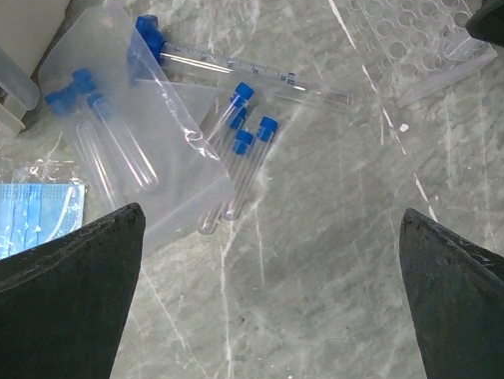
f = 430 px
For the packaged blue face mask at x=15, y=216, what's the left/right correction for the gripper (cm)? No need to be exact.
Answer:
left by 20 cm
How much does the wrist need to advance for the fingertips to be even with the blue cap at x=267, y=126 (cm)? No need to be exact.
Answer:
about 15 cm
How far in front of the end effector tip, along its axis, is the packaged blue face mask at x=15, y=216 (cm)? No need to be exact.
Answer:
about 9 cm
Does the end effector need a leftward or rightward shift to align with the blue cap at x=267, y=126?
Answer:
left
